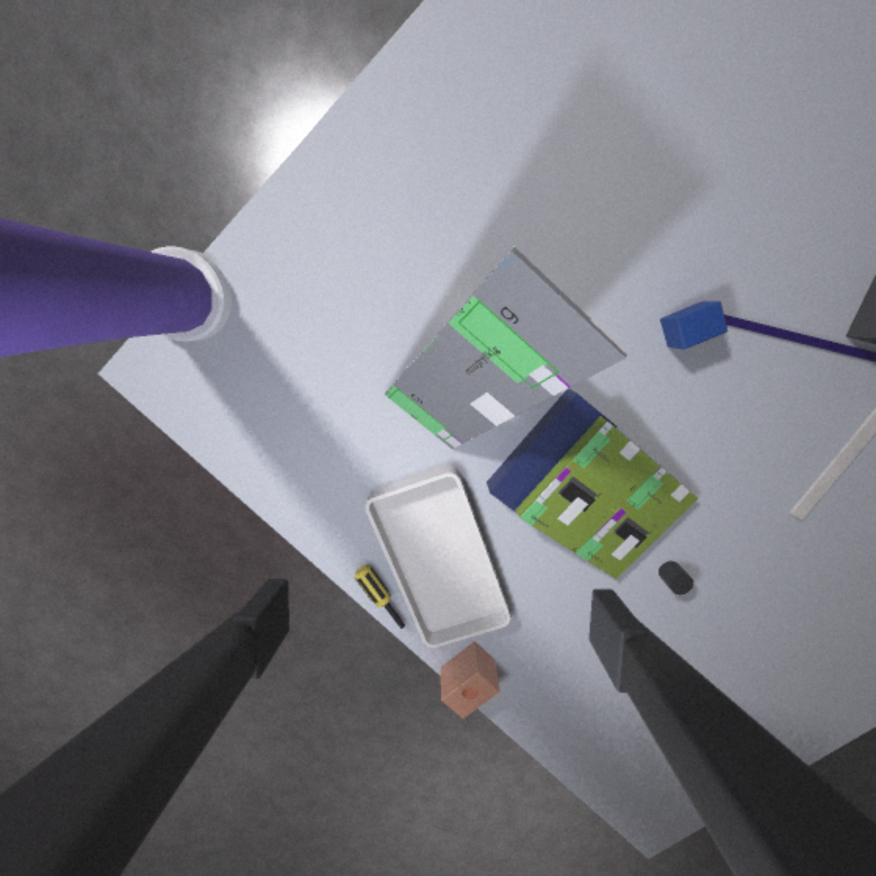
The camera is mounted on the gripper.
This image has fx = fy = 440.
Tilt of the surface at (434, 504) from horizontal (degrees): 0
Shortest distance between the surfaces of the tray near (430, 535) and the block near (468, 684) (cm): 3.0
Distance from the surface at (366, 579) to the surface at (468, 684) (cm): 17.5
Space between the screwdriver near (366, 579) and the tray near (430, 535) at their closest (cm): 1.7
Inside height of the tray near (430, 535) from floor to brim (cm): 2.3
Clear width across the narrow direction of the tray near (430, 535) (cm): 10.2
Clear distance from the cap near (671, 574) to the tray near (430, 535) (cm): 19.0
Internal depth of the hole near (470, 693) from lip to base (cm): 1.4
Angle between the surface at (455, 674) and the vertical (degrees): 0
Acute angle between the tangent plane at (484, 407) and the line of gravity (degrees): 39
